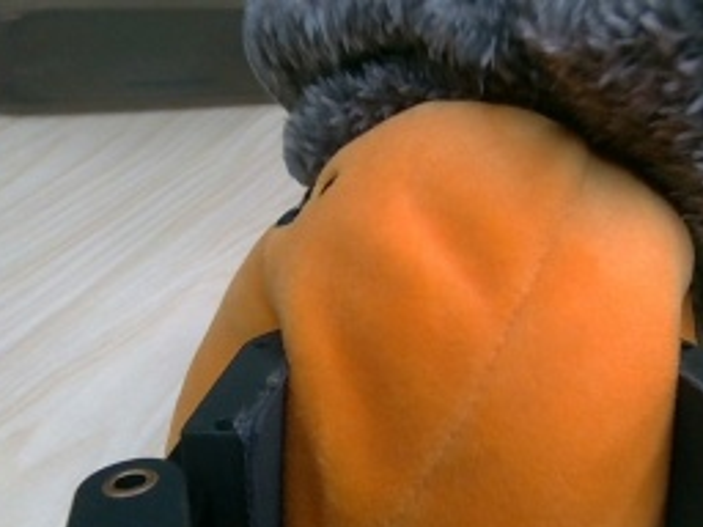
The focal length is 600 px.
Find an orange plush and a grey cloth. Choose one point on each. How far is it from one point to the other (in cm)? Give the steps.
Orange plush: at (470, 281), depth ≈ 7.7 cm
Grey cloth: at (652, 72), depth ≈ 8.9 cm
Offset in the image plane ≈ 4.3 cm
Depth offset = 8.9 - 7.7 = 1.2 cm
Distance = sqrt(offset in the image plane^2 + depth offset^2) = sqrt(4.3^2 + 1.2^2) = 4.5 cm
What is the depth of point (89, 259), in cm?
24.7
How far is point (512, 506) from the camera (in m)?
0.07
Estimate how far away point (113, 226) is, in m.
0.26
